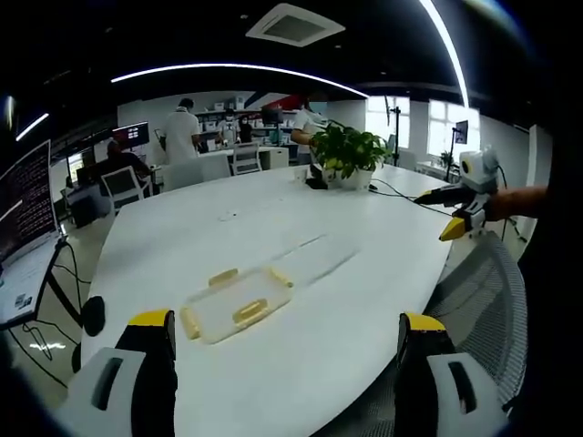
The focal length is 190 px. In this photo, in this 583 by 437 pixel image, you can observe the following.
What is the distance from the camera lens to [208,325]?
257 millimetres

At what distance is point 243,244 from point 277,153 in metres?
3.23

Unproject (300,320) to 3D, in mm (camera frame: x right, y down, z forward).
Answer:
(17, 150, 276)

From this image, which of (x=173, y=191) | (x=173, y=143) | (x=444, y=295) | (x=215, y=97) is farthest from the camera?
(x=215, y=97)

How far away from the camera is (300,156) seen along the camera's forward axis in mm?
1895

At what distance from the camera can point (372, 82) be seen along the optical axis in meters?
4.25

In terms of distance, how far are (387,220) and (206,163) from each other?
3.514ft

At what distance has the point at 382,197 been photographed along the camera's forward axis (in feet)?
2.66

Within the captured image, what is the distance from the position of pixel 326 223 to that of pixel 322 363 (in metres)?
0.42

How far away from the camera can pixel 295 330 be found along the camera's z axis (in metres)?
0.26

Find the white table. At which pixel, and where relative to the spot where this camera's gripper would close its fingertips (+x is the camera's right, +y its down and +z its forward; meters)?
(364, 300), offset (0.137, 0.084, 0.181)

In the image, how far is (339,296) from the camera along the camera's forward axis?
0.32 metres

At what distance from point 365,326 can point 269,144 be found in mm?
4766

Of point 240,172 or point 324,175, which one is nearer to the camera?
point 324,175

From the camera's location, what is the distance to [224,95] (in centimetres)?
488.6

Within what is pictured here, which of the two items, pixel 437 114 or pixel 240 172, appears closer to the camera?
pixel 240 172

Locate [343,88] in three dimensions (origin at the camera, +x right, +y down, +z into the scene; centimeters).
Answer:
(181.8, -451.4, 504.2)

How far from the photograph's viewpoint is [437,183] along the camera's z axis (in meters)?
1.20

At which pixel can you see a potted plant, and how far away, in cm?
(351, 155), 79.4 cm

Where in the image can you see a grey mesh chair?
(483, 291)
